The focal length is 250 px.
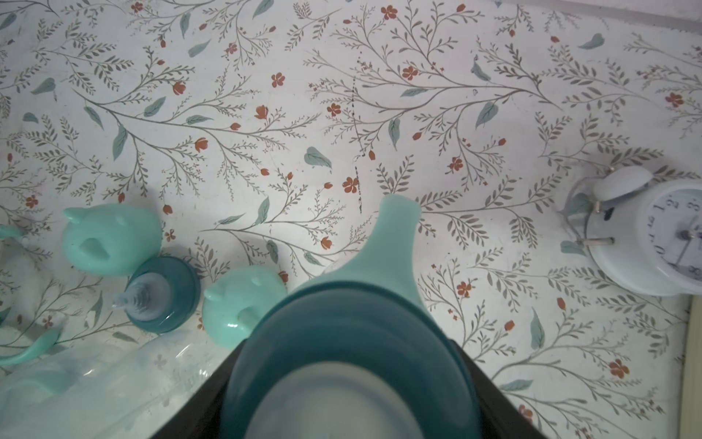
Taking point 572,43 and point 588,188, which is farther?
point 572,43

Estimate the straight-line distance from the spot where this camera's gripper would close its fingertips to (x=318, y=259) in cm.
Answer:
15.3

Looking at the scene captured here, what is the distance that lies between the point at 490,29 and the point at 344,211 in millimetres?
249

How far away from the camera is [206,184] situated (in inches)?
10.44

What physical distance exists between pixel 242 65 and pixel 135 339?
11.62 inches

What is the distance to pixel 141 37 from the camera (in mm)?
302

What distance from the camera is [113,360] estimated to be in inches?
9.54

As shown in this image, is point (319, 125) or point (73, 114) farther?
point (73, 114)

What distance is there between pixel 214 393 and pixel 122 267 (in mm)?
237

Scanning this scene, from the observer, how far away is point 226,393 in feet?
0.228

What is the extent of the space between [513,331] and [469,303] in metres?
0.044

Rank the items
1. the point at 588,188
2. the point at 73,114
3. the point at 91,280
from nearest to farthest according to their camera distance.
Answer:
the point at 588,188, the point at 91,280, the point at 73,114

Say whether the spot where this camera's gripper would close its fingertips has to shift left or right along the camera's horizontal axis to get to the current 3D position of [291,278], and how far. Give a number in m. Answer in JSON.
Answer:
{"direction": "left", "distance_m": 0.057}

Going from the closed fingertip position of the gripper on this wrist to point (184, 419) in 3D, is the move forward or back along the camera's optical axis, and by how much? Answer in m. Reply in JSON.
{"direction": "back", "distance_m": 0.034}

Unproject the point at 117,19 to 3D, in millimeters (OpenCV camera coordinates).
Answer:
(-292, -230, 309)

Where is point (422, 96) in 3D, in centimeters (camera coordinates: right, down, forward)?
(8.1, -11.9, 26.4)

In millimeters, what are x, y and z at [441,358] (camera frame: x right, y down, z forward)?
(26, 37, 68)

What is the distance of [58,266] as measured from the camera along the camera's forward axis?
0.263m

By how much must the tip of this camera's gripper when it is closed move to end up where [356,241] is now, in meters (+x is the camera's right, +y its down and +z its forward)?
(0.008, -0.026, 0.150)

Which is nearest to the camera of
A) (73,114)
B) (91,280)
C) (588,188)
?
(588,188)

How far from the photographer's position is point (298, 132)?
26.8cm

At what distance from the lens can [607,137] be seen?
0.798 feet

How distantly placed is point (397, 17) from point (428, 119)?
0.405 feet

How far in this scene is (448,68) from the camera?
0.267 metres

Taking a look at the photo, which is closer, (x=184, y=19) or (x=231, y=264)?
(x=231, y=264)

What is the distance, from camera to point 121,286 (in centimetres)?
25.5

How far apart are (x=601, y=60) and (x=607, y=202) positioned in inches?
5.96
